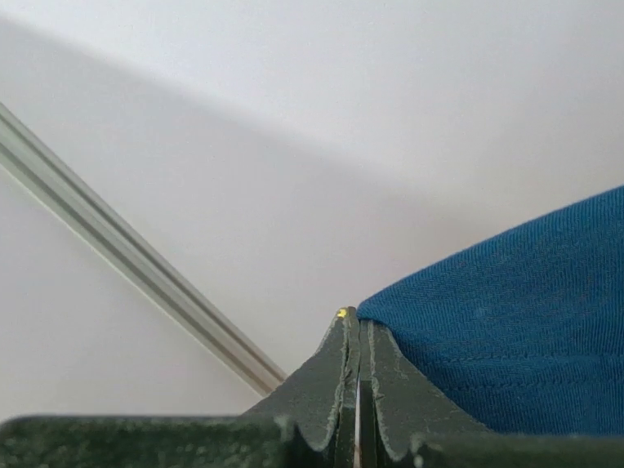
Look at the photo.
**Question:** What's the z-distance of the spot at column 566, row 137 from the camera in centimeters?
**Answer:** Close to 49.3 centimeters.

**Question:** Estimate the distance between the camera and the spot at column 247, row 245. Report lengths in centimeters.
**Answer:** 60.1 centimeters from the camera.

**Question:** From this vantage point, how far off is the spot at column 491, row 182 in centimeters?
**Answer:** That's 52.8 centimeters.

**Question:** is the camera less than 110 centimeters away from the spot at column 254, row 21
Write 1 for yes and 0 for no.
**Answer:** 1

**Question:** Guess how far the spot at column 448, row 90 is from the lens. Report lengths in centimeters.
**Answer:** 48.5 centimeters.

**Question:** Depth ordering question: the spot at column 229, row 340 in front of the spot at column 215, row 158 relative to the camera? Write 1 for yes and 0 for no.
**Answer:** 0

